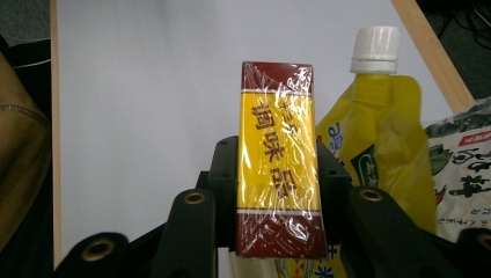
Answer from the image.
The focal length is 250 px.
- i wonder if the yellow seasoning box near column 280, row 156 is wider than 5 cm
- nope
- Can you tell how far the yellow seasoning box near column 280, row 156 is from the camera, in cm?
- I'd estimate 8.1 cm.
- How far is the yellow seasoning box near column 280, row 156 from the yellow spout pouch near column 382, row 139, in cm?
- It comes to 5.9 cm.
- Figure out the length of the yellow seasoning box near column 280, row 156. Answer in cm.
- Best guess, 6.4 cm.
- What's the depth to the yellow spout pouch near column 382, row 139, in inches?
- The depth is 4.4 in.
